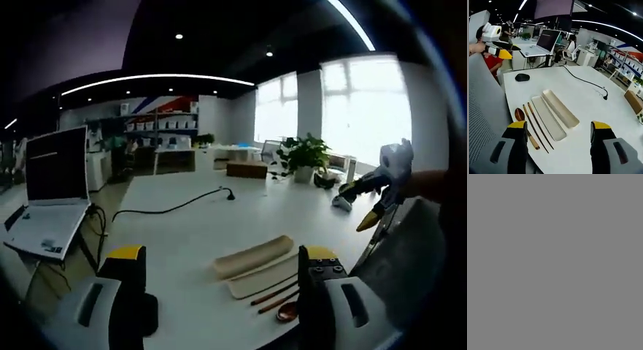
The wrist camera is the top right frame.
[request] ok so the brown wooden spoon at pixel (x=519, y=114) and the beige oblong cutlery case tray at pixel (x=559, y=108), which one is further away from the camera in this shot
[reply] The beige oblong cutlery case tray
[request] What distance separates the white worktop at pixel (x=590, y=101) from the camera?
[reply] 481 mm
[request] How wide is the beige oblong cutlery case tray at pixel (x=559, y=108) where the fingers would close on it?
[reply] 58 mm
